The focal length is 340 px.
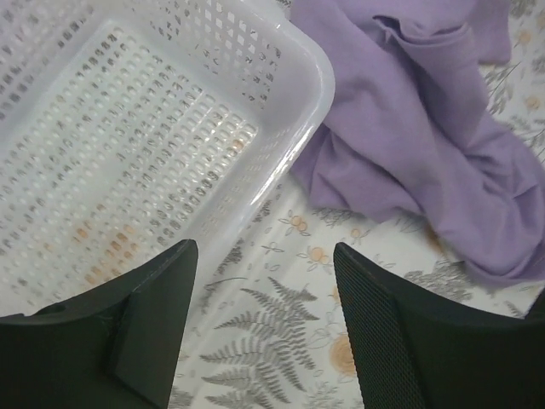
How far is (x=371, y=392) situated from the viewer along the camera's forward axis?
9.2cm

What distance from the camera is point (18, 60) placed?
30.9 cm

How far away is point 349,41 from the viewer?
228mm

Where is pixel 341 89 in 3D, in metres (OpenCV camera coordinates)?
(0.055, -0.086, 0.241)

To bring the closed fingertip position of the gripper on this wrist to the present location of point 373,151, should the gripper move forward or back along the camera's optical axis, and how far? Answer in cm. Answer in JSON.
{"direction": "forward", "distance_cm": 9.3}

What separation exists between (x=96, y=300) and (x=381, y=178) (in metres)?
0.230

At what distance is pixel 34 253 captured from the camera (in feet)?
1.002

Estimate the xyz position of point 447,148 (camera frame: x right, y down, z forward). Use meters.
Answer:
(0.152, -0.049, 0.277)

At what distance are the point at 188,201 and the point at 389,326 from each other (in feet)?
0.844

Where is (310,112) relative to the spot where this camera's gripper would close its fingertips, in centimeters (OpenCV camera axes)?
(3.1, -8.1, 7.0)

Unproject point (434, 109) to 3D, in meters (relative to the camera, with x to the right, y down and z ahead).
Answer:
(0.129, -0.075, 0.253)

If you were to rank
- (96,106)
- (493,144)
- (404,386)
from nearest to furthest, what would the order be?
(404,386) < (493,144) < (96,106)

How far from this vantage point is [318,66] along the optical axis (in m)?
0.217

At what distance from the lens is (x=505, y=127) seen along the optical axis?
31.6 cm

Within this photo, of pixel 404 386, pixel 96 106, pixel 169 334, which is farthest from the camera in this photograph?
pixel 96 106

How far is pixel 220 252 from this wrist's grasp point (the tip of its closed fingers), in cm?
6.6

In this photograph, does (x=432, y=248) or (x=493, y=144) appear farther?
(x=432, y=248)

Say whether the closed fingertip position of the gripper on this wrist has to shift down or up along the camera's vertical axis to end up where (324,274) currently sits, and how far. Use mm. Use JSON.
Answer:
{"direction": "down", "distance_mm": 45}

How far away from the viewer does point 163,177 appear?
314 mm

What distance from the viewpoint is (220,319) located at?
1.011ft

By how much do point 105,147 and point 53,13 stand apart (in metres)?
0.135

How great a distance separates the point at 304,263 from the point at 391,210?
0.303 feet

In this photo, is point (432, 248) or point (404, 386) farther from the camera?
point (432, 248)

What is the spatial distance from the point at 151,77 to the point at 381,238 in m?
0.270

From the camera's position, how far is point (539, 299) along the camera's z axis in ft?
1.052

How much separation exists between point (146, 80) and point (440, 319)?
0.328 meters

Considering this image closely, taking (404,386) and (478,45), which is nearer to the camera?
(404,386)
